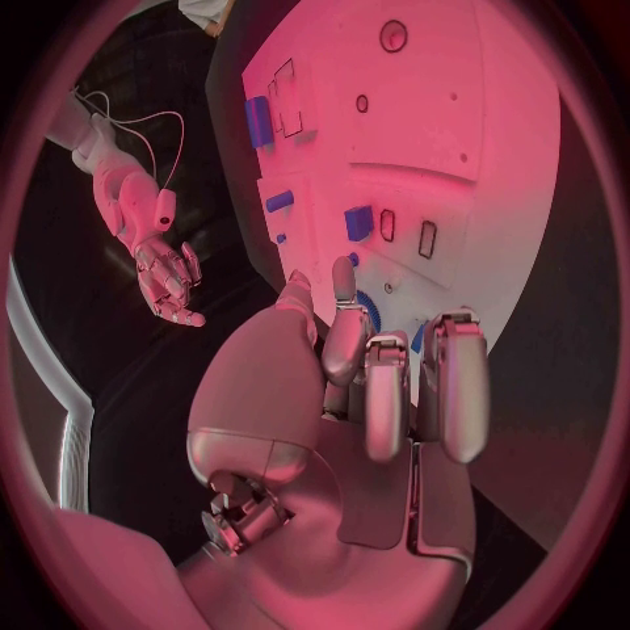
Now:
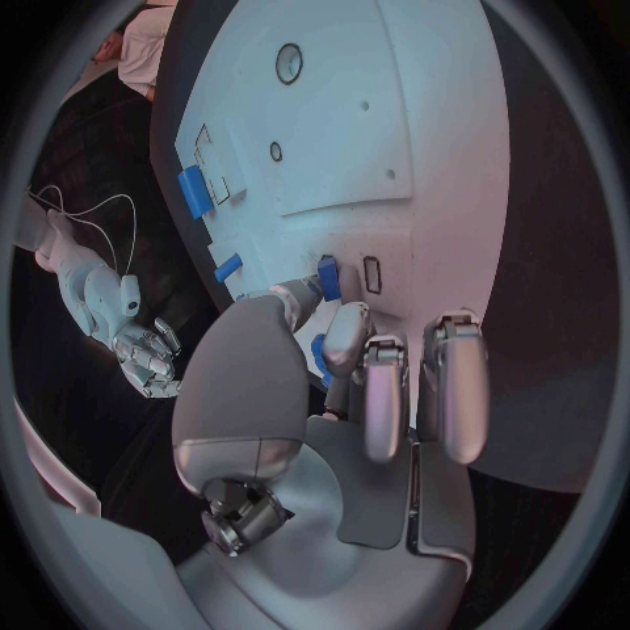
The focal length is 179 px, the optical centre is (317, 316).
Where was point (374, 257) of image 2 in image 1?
[433, 223]
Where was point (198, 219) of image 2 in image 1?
[253, 151]
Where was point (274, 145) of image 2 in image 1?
[362, 97]
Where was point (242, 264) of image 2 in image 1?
[293, 202]
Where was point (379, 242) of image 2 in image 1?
[441, 211]
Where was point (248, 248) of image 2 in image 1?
[304, 188]
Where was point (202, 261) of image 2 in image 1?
[243, 197]
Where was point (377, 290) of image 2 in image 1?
[428, 255]
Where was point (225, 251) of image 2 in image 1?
[277, 186]
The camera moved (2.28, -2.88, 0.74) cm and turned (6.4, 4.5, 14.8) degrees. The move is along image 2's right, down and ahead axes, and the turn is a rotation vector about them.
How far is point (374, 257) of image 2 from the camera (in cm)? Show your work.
Same point in image 1: (433, 223)
Lens distortion: too large to triangulate
Depth by eye ~ 10.9 cm
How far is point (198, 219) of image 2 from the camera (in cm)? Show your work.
Same point in image 1: (253, 151)
Lens distortion: too large to triangulate
Depth by eye ~ 28.1 cm
